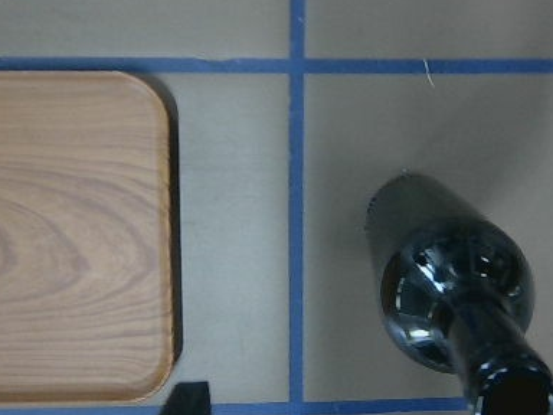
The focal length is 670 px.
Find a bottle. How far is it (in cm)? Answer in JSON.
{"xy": [455, 280], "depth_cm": 28.6}
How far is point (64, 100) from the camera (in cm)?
43.0
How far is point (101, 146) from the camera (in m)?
0.43
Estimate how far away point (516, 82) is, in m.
0.45
